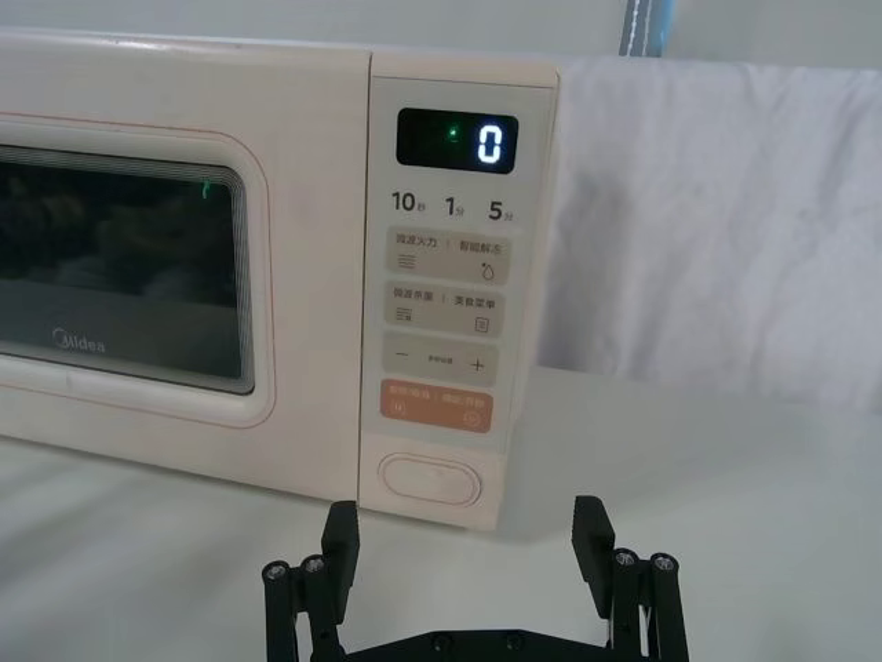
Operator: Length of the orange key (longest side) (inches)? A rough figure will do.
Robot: Roughly 2 inches.
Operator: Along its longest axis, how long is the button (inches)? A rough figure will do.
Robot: 2 inches end to end.
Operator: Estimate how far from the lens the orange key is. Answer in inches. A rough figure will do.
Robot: About 11 inches.
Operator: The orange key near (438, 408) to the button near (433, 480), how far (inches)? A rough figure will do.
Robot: Roughly 2 inches.
